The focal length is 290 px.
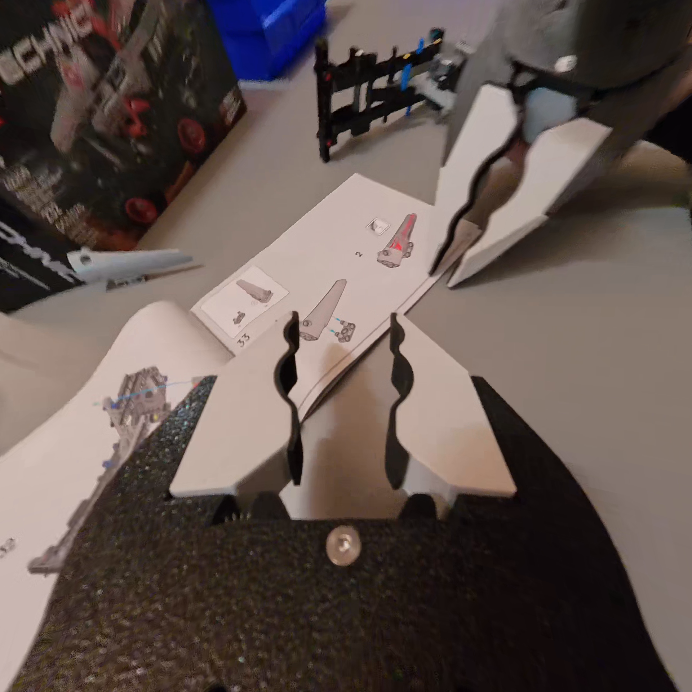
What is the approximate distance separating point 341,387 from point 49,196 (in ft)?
0.796

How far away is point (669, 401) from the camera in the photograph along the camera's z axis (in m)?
0.157

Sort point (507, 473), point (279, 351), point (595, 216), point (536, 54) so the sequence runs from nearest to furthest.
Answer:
point (507, 473) < point (279, 351) < point (536, 54) < point (595, 216)

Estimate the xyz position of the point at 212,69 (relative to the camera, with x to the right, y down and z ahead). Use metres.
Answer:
(-0.134, -0.278, 0.291)

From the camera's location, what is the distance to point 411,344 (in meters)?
0.110

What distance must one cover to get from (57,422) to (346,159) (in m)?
0.316

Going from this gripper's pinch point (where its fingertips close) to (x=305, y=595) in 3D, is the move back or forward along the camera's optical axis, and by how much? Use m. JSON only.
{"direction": "back", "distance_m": 0.108}

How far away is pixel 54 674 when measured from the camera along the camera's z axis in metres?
0.039

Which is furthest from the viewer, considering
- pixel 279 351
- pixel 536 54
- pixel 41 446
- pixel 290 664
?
pixel 41 446

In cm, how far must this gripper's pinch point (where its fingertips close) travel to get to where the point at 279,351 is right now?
5.6

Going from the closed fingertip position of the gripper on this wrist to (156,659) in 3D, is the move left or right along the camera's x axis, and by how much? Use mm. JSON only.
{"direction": "left", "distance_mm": 25}

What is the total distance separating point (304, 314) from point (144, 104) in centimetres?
22.8

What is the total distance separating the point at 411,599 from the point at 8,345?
1.112 feet

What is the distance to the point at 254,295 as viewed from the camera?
223 millimetres

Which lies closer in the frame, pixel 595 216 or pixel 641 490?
pixel 641 490

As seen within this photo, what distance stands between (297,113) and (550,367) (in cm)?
36.8

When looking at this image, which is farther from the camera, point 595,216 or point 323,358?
point 595,216

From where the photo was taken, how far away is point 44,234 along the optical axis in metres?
0.208

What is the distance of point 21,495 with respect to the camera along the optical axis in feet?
0.577

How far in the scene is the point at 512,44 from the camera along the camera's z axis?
14.2cm

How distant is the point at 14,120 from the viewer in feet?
0.583

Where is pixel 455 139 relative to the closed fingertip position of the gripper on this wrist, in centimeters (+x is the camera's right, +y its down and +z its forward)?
(6.4, -10.5, 1.6)

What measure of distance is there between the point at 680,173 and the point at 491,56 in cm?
19.8

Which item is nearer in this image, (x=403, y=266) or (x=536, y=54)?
(x=536, y=54)

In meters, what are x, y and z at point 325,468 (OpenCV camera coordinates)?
(-0.011, 0.069, 0.163)

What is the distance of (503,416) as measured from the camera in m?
0.080

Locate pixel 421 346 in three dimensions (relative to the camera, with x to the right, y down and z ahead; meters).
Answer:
(0.028, 0.000, 0.108)
